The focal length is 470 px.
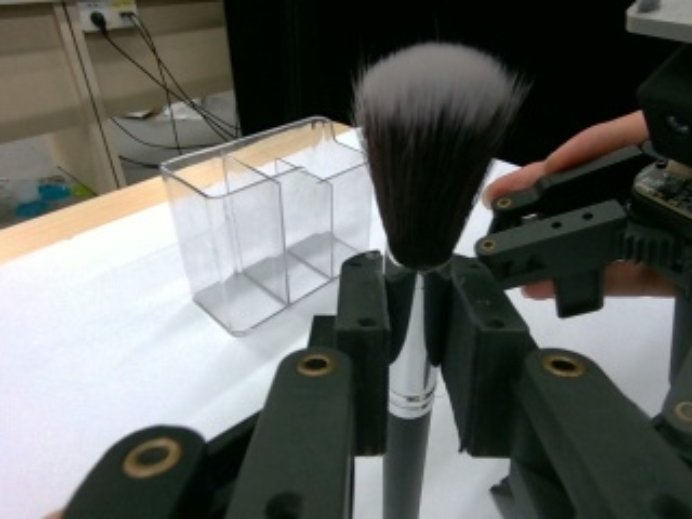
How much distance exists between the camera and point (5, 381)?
27.7cm

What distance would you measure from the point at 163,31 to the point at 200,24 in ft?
0.370

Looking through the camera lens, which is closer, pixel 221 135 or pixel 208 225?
pixel 208 225

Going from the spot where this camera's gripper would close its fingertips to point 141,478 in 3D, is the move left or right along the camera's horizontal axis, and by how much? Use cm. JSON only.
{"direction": "left", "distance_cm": 3.8}

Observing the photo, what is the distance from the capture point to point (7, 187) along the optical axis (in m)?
1.662

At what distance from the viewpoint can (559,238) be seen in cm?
15.4

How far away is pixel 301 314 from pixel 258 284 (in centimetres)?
4.2

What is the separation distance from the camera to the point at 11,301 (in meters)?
0.331

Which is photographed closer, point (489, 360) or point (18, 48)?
point (489, 360)

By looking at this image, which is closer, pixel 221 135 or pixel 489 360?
pixel 489 360

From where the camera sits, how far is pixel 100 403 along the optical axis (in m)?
0.264

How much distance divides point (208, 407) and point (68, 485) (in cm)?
7.0

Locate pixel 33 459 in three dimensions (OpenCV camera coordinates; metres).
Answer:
(-0.153, 0.098, 0.238)

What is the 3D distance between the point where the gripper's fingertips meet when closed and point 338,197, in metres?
0.201

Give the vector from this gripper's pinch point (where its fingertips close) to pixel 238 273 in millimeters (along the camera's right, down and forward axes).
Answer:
(-79, 1, 168)

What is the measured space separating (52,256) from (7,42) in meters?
1.149

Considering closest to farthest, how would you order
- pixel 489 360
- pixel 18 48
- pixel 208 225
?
pixel 489 360 → pixel 208 225 → pixel 18 48

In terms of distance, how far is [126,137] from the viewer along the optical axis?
168.2 centimetres

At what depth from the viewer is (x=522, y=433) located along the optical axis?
6.5 centimetres

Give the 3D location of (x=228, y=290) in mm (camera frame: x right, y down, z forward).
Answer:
(-70, 19, 285)

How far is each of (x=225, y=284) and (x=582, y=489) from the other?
255 mm

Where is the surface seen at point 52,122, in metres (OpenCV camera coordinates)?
(-0.814, -0.383, 1.345)

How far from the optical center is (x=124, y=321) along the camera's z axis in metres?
0.316

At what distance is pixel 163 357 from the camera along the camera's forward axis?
0.290m

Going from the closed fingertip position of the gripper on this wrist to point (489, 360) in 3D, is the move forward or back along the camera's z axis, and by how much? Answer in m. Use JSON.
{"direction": "back", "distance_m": 0.043}

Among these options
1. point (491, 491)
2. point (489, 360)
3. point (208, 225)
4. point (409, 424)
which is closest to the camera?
point (489, 360)

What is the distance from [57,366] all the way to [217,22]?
1.434 meters
